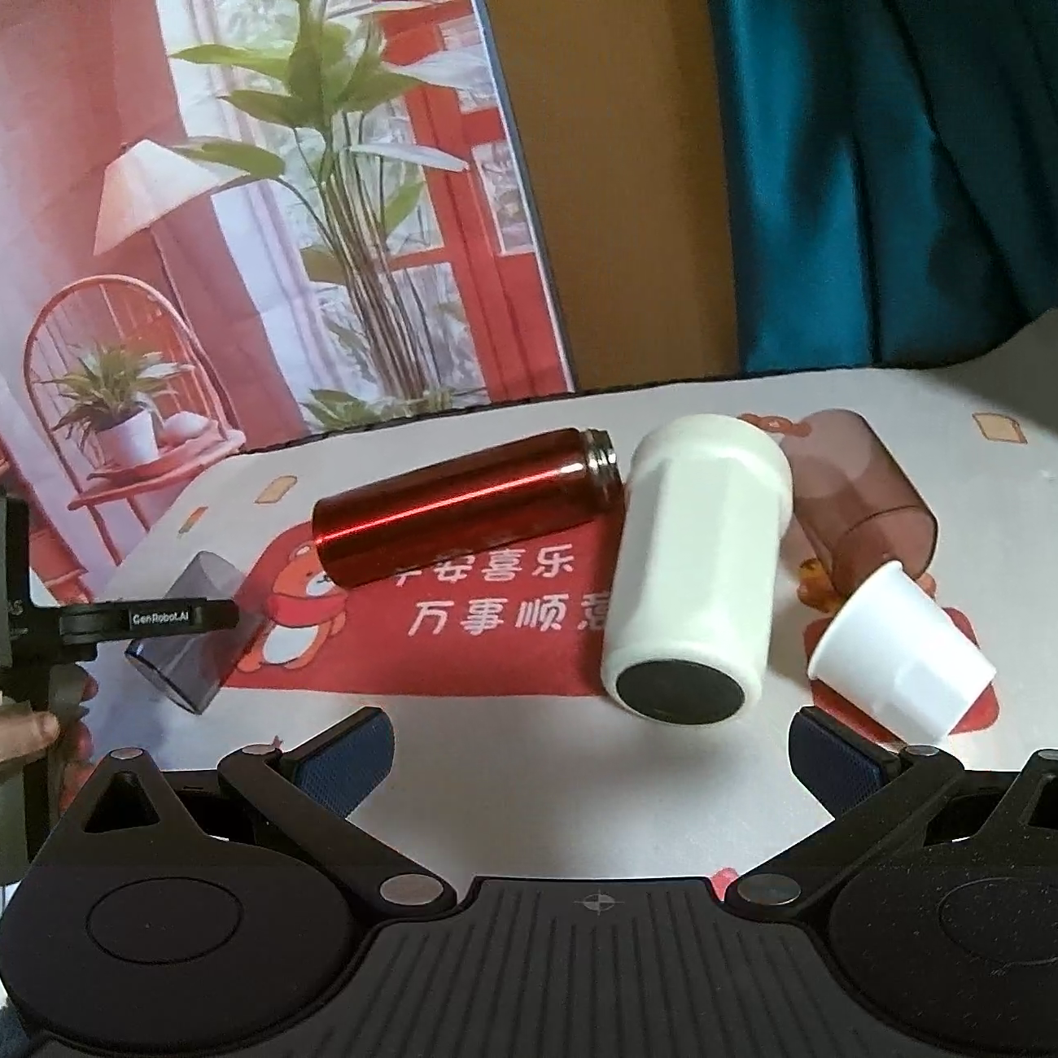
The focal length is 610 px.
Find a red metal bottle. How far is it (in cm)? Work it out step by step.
Pixel: (466, 509)
Opposite edges: (453, 459), (479, 551)
Span in the image = √((479 − 453)² + (551 − 459)²) = 96 px
Physical span ≈ 6.2 cm
Distance from the camera = focal length × physical span / span in the image = 610 × 6.2 / 96 = 39.4 cm
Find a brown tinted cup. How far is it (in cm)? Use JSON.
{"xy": [865, 489], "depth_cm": 28.5}
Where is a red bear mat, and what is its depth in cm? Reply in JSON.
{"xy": [474, 619], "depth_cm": 35.4}
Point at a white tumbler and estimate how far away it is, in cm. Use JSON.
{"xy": [694, 570], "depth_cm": 24.7}
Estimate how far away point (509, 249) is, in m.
0.658
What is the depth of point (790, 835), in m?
0.224
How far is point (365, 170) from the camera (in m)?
0.567
